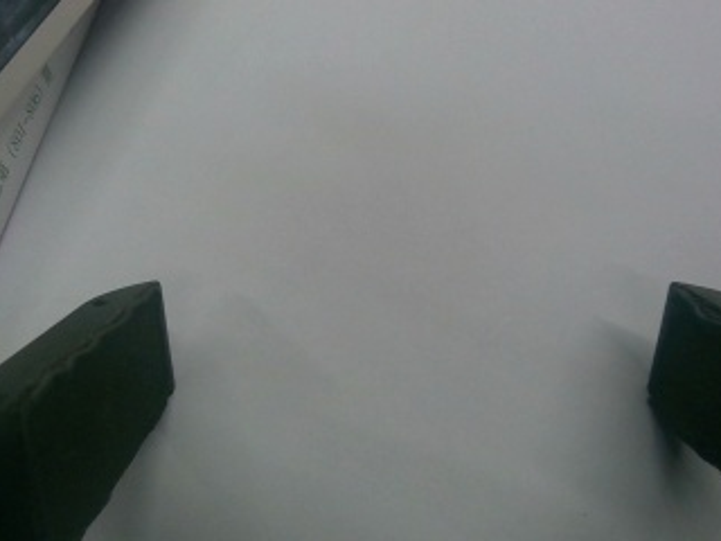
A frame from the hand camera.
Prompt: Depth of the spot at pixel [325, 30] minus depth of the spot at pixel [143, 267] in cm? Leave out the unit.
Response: 3.4

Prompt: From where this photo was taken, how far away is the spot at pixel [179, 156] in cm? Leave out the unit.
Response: 12.1

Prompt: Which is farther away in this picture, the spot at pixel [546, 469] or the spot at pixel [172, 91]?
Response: spot at pixel [172, 91]

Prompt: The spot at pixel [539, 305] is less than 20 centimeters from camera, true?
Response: Yes.

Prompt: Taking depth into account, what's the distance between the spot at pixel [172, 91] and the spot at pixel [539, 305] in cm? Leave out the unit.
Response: 10.8

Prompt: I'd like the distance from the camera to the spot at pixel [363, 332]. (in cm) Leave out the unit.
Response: 10.1

